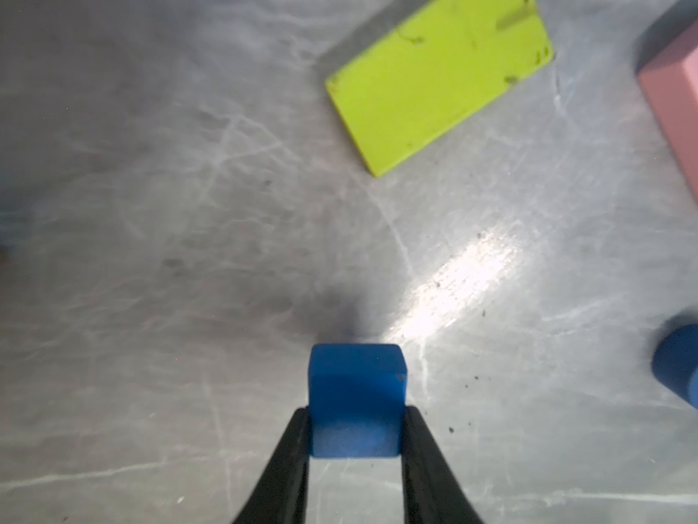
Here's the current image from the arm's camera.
nearer to lens (the spot at pixel (x=429, y=391) / the lime green brick at (x=438, y=82)) - the lime green brick at (x=438, y=82)
nearer to lens (the spot at pixel (x=583, y=328) / the dark blue cube at (x=356, y=390)) - the dark blue cube at (x=356, y=390)
camera proximity the spot at pixel (x=624, y=215) vs the spot at pixel (x=686, y=105) - the spot at pixel (x=686, y=105)
